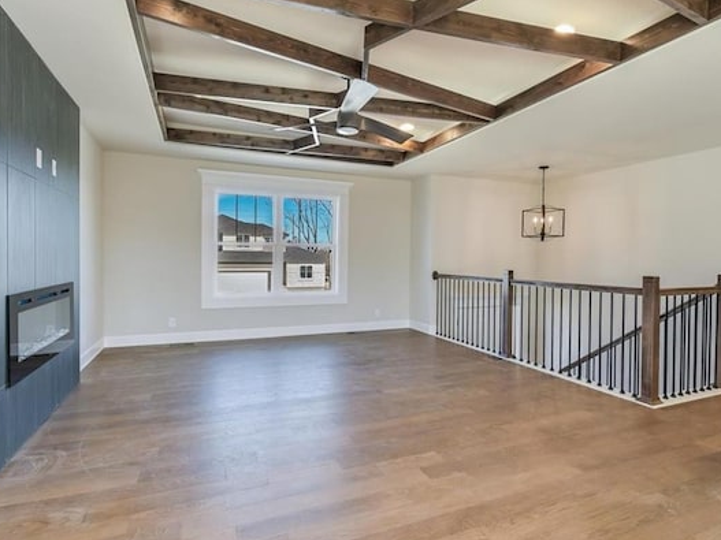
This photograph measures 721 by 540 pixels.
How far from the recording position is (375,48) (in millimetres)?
2852

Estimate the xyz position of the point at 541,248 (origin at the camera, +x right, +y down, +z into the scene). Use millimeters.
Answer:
(3084, -377, 7263)

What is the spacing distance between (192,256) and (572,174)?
18.6ft

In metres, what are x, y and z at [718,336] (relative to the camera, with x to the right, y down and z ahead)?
(3.35, 0.63, 4.01)

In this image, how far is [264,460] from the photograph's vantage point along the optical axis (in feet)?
8.17

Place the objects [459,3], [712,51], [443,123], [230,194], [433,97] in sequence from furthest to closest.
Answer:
[230,194] > [443,123] > [433,97] > [712,51] > [459,3]

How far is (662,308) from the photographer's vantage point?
5.40 meters

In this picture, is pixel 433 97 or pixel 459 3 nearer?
pixel 459 3

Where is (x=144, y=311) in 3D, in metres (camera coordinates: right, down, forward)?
(-2.82, 0.53, 5.46)

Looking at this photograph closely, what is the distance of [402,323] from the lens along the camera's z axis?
6.96 metres

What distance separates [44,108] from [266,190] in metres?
3.24

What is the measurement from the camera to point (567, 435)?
2875 mm

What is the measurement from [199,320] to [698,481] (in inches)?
209

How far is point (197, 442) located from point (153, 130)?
3207mm

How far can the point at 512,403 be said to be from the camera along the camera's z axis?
11.4ft

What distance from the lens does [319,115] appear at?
3.56 meters

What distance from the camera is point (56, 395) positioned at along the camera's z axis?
10.6 feet

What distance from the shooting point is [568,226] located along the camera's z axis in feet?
22.3

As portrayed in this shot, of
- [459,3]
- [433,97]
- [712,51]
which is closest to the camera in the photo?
[459,3]

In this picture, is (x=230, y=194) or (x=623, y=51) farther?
(x=230, y=194)

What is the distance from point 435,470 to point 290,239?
448 centimetres

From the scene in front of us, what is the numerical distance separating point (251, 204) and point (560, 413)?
15.3 ft

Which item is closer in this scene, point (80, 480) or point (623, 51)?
point (80, 480)
